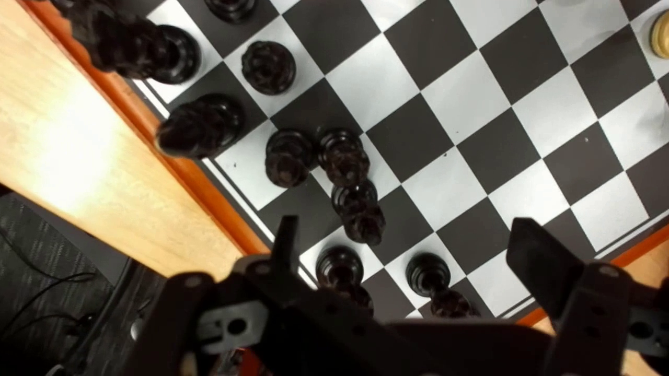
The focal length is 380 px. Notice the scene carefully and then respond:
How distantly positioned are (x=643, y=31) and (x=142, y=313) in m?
1.465

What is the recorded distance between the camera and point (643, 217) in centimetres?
25.4

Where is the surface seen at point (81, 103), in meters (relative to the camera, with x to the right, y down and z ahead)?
(-0.149, -0.050, 0.226)

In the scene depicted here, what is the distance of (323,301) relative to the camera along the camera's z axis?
0.092 m

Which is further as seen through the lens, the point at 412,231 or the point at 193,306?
the point at 412,231

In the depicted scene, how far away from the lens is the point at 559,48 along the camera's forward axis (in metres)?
0.222

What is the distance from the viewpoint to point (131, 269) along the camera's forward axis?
3.716ft

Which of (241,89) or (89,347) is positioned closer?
(241,89)

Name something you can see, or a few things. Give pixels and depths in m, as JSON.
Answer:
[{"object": "chessboard", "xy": [444, 180], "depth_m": 0.238}]

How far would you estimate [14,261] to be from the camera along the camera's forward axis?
1.231m

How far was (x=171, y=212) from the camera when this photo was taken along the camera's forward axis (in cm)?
24.8

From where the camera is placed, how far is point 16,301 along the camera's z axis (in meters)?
1.269

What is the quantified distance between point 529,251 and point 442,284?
0.308ft

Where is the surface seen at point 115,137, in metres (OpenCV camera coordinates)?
(-0.133, -0.031, 0.232)

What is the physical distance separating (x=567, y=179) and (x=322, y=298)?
8.48 inches

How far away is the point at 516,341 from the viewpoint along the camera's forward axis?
89 mm

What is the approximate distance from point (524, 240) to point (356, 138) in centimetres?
10.7

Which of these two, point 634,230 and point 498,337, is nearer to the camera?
point 498,337
